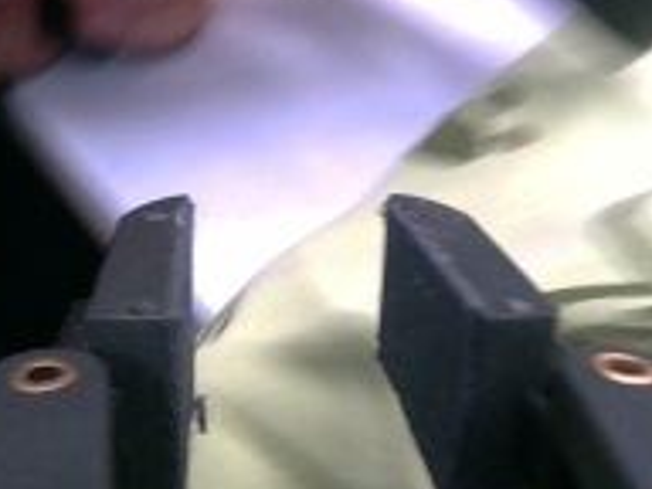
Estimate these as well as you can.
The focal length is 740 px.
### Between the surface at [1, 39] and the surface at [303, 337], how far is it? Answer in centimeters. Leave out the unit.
10.5

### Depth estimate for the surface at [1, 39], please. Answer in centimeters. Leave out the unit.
17.2

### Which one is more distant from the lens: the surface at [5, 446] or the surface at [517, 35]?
surface at [517, 35]

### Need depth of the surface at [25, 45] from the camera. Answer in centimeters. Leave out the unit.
17.7

